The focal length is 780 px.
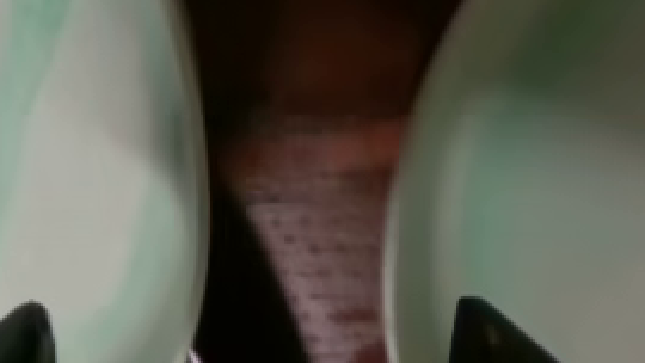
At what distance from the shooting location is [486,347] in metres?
0.086

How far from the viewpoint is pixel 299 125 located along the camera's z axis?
15.3 centimetres

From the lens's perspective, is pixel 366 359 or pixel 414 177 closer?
pixel 414 177

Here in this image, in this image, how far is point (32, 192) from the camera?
0.157m

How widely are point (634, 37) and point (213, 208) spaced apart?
8.4 centimetres

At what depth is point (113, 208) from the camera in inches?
6.13

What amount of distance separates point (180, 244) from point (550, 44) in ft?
0.260

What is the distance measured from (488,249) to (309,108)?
0.138 feet

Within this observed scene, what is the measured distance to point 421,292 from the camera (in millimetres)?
146

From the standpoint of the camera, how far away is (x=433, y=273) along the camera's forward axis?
0.478 ft

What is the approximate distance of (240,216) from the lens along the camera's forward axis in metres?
0.159

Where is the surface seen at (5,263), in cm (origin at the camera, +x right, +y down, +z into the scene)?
(-6.7, 1.8, 16.2)

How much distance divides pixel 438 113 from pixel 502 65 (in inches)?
0.56

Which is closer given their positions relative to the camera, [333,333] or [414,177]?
[414,177]

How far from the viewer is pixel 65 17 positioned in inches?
5.69

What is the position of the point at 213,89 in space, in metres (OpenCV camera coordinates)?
(-0.022, -0.018, 0.151)

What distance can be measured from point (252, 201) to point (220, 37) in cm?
3.4

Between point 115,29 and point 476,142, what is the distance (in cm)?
7.0

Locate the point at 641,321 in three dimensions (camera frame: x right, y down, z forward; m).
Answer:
(0.057, 0.025, 0.151)

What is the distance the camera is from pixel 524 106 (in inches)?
5.47
